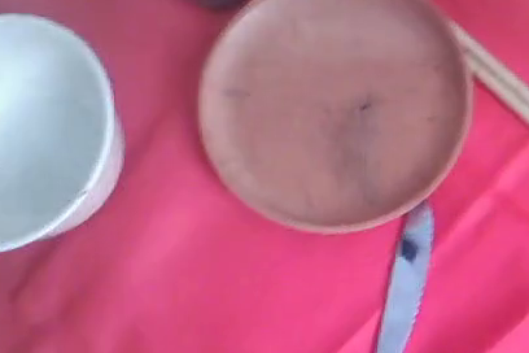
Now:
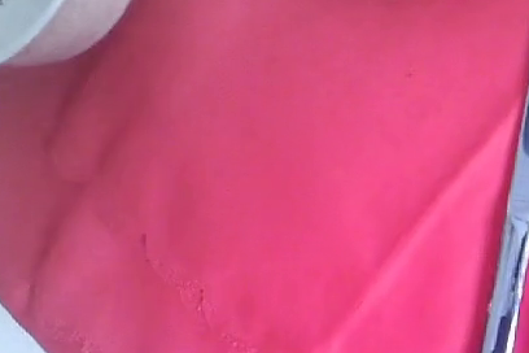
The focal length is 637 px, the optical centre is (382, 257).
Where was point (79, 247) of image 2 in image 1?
out of view
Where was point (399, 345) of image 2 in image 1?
out of view
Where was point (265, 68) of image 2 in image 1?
[210, 259]
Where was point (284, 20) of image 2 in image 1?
[227, 229]
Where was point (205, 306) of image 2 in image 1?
out of view
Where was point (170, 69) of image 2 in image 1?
[135, 250]
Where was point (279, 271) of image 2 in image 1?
out of view
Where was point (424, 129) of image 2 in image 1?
[319, 316]
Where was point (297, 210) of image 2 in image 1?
out of view
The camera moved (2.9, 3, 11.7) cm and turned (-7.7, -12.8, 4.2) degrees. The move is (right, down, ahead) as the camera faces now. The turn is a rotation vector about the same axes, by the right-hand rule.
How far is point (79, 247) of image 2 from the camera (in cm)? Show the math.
In image 1: out of view, so can't triangulate
Depth by eye ≈ 27.6 cm
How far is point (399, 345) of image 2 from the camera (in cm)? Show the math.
In image 1: out of view, so can't triangulate
Depth by eye ≈ 22.4 cm
